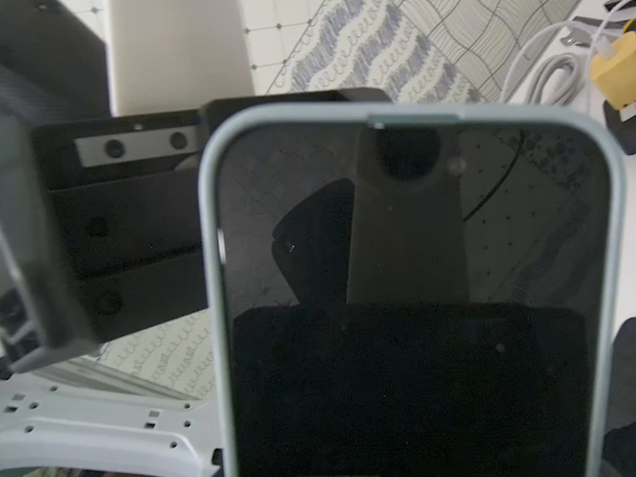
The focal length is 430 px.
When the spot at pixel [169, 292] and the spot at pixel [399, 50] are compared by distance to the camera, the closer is the spot at pixel [169, 292].
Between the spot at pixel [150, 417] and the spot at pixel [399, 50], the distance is twenty inches.
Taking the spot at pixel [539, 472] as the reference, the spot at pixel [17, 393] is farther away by fourteen inches.
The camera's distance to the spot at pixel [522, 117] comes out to three inches.
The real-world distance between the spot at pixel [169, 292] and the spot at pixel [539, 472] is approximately five inches.
